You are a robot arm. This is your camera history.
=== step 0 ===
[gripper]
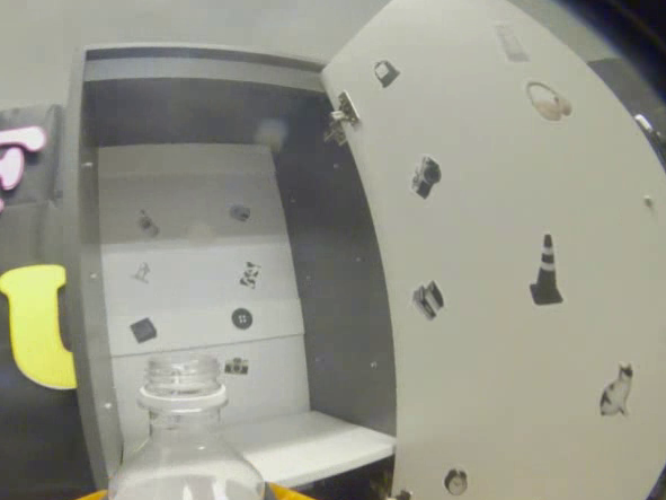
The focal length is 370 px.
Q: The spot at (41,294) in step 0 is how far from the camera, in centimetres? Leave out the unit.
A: 59
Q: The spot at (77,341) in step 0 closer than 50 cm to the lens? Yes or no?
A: Yes
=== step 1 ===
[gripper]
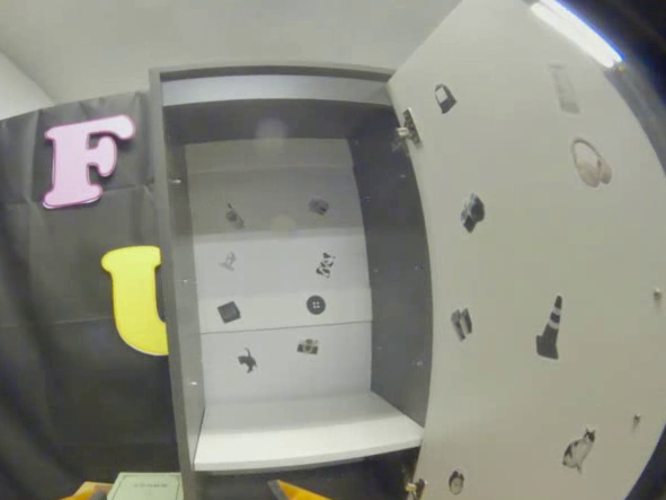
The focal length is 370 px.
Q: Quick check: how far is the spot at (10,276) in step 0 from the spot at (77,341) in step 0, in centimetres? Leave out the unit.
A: 58
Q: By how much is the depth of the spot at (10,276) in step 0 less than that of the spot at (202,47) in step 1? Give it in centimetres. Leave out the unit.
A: 161
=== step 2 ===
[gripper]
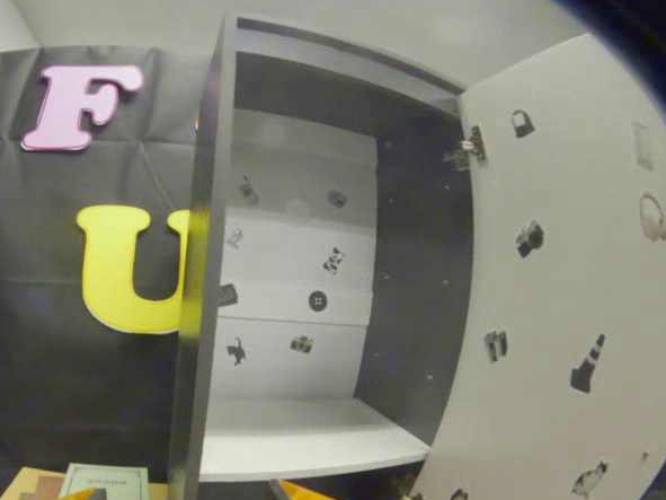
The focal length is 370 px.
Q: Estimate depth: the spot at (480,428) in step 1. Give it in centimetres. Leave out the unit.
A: 38
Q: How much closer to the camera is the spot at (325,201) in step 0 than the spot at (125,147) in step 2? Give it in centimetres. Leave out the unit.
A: 17
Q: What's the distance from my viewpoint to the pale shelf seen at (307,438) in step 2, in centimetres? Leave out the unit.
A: 48
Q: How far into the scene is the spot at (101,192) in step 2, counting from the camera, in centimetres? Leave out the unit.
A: 72
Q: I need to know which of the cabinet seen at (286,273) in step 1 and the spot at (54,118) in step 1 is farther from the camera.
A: spot at (54,118) in step 1
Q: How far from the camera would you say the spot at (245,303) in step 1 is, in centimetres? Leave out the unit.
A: 73
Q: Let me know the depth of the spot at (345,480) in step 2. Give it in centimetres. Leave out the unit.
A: 65
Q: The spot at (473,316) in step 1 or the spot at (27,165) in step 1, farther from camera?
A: spot at (27,165) in step 1
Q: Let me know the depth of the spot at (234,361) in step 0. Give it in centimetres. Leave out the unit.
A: 60
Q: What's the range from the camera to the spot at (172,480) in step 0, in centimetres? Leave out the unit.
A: 8
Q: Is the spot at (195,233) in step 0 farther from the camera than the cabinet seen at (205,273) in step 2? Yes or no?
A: Yes
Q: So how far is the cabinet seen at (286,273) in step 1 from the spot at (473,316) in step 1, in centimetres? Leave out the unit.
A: 44
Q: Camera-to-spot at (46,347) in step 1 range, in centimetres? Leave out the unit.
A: 70
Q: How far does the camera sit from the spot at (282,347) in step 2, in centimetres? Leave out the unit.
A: 67
